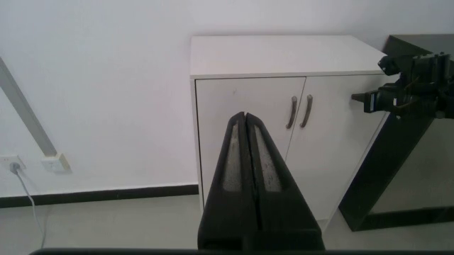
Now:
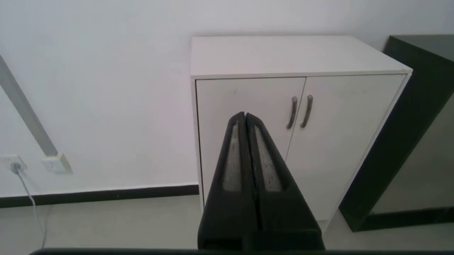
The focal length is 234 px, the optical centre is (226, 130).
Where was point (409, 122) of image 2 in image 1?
[409, 121]
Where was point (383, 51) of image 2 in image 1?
[382, 50]
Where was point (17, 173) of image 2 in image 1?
[16, 173]
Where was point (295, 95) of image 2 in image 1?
[295, 95]
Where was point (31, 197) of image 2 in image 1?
[30, 197]
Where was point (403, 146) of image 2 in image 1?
[403, 146]
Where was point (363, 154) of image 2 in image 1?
[363, 154]
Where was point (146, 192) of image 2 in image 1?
[146, 192]
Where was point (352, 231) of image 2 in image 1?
[352, 230]
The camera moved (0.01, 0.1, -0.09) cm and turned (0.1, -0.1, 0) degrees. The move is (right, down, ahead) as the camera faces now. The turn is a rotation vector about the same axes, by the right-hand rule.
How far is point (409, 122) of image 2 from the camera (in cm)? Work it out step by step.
In image 1: (409, 121)
Lens distortion: small
With the camera's turn undone = (409, 121) rotated by (-0.1, 0.1, 0) degrees = (410, 121)
Shift in x = 410 - 409 = 1 px, too small to triangulate
Estimated depth ≈ 67.0 cm
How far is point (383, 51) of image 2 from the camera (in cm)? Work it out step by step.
In image 1: (382, 50)
Lens distortion: small
With the camera's turn undone = (382, 50) rotated by (-0.1, 0.1, 0) degrees = (382, 50)
Shift in x = 382 - 383 = -1 px, too small to triangulate
Estimated depth ≈ 76.5 cm
